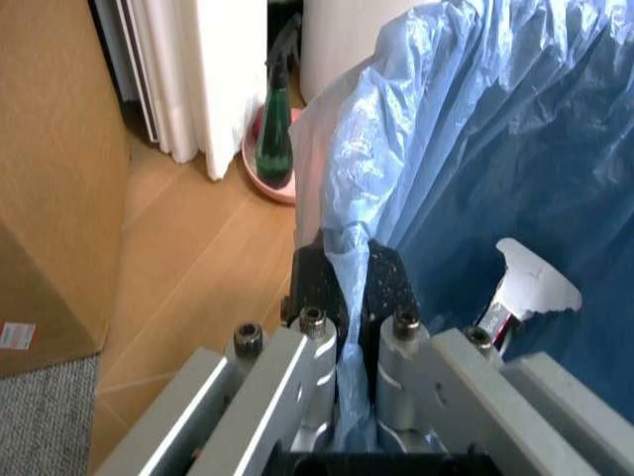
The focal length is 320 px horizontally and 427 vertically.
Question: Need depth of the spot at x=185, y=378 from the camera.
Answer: 7.5 cm

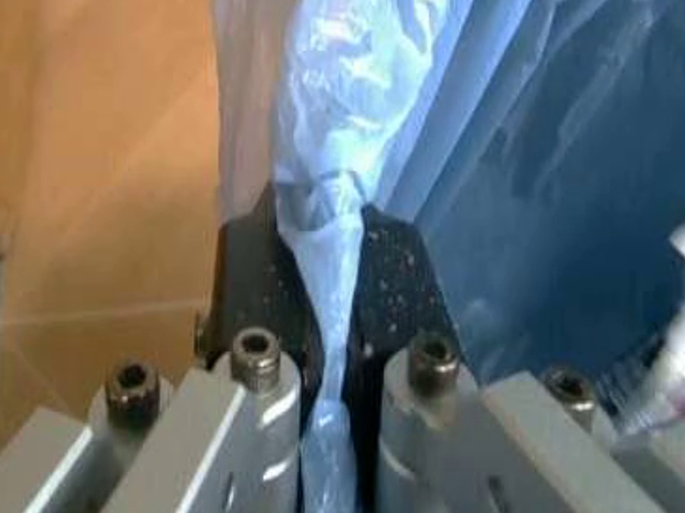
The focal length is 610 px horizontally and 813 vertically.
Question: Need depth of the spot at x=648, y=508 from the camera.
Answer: 6.9 cm

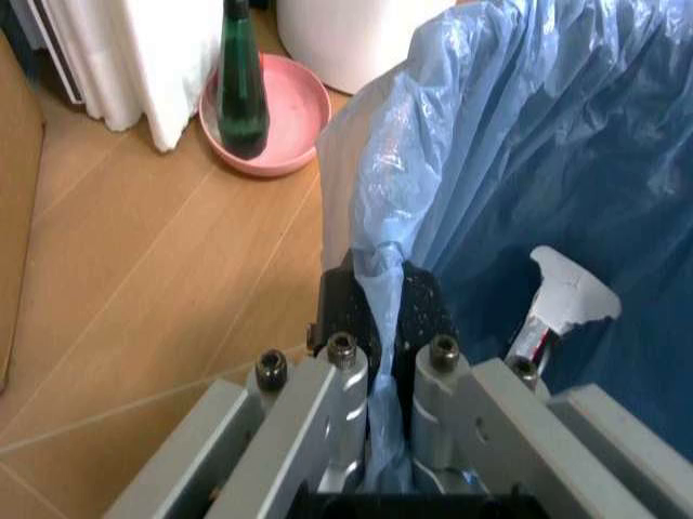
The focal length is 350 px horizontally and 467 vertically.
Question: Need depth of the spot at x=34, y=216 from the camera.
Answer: 43.8 cm

